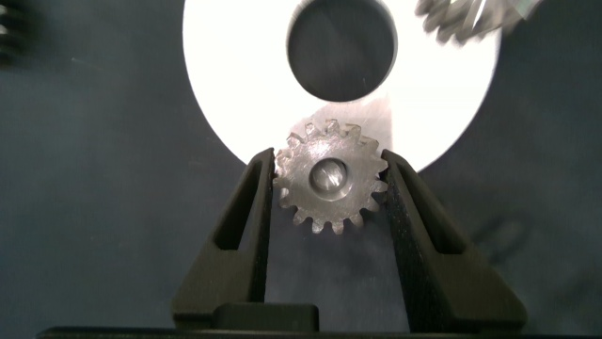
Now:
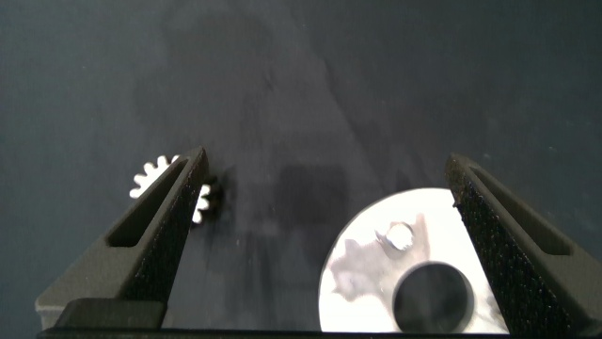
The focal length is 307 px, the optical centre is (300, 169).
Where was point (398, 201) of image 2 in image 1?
out of view
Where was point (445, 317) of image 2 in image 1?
[367, 66]
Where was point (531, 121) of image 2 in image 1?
out of view
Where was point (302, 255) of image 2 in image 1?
[165, 51]
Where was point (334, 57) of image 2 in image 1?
out of view
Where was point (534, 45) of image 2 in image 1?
out of view
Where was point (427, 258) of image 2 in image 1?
out of view
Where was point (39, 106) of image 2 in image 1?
out of view
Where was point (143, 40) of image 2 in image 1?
out of view
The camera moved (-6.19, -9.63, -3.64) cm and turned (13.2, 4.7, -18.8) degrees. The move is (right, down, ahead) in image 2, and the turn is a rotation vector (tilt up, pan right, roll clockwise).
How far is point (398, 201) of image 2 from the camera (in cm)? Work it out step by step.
Same point in image 1: out of view, so can't triangulate
Depth by eye ~ 18.6 cm
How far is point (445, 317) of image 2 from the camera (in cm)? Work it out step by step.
Same point in image 1: (367, 66)
Lens distortion: small
Without the rotation = (367, 66) rotated by (-13.2, -4.7, 18.8) degrees = (356, 161)
Parallax in y = 161 - 317 = -156 px
Pixels from centre = 161 - 169 = -8 px
Depth = (focal length * move down - pixels from centre * move ahead) / parallax = (307 * (-9.63) - (-8) * (-3.64)) / (-156) = (-2956.41 - 29.12) / (-156) = -2985.53 / (-156) = 19.1 cm
